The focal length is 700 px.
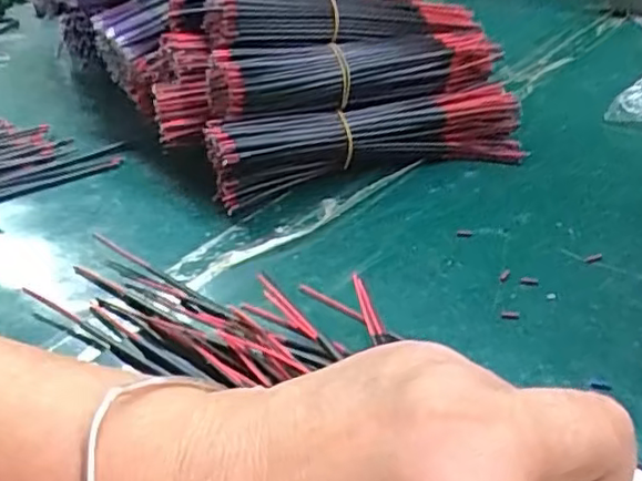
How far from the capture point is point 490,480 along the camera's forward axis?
0.536 feet

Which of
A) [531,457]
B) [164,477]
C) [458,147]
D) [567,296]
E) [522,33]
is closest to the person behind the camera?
[531,457]

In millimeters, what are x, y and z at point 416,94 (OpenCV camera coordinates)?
(61, -94, 450)

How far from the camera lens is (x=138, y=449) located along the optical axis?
197 mm

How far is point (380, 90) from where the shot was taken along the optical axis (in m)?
0.444

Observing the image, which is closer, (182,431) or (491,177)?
(182,431)

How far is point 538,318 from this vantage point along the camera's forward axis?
32.4 cm

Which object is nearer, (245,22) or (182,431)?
(182,431)

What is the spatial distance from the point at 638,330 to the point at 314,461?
7.58 inches

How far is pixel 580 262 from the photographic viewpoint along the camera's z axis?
0.354 metres

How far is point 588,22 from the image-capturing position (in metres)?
0.628

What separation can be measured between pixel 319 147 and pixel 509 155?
0.121 meters

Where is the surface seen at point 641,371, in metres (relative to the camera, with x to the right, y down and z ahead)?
(0.134, 0.055, 0.288)

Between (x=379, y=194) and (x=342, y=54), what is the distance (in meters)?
0.088

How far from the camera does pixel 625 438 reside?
0.185 meters

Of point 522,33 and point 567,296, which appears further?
point 522,33

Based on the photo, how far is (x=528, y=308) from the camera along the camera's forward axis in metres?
0.331

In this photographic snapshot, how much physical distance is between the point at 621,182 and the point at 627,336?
0.460 ft

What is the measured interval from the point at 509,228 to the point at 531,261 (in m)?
0.031

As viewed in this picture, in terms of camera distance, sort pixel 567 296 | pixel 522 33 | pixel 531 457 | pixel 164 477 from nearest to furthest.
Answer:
pixel 531 457 → pixel 164 477 → pixel 567 296 → pixel 522 33

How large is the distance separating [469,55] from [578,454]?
33.6 centimetres

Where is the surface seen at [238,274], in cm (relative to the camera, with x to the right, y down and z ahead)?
(-4.3, 1.8, 37.4)

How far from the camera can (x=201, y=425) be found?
0.205 metres
